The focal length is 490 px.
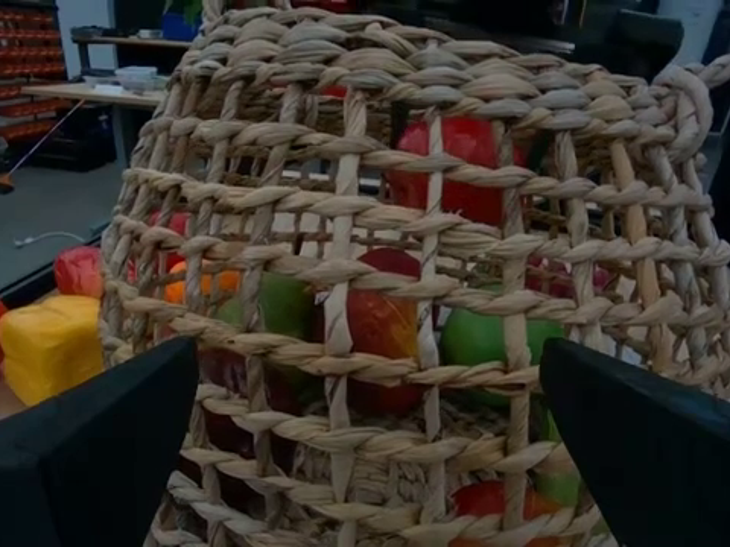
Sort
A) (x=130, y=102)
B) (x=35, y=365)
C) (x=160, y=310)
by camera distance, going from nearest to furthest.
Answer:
(x=160, y=310), (x=35, y=365), (x=130, y=102)

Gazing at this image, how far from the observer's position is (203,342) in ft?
0.385

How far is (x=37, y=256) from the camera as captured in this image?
8.397 feet

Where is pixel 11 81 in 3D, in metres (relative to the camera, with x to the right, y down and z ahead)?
(-2.927, -1.592, 3.870)

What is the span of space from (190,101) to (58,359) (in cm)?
23.3

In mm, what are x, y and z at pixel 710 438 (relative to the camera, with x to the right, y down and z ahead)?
(47, 22, 69)

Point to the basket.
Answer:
(438,274)

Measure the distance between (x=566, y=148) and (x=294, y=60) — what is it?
0.074 meters

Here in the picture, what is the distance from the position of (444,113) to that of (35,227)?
3459 millimetres

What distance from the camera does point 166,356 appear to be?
0.293ft

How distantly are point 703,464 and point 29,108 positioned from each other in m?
4.952

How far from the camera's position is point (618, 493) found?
0.285 ft

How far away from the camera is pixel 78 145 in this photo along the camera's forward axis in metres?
3.838

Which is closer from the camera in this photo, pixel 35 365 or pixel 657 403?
pixel 657 403

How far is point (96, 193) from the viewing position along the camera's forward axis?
3.511 metres

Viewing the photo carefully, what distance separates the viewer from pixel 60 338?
0.959 ft

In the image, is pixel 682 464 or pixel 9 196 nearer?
pixel 682 464

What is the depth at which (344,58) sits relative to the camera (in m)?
0.127
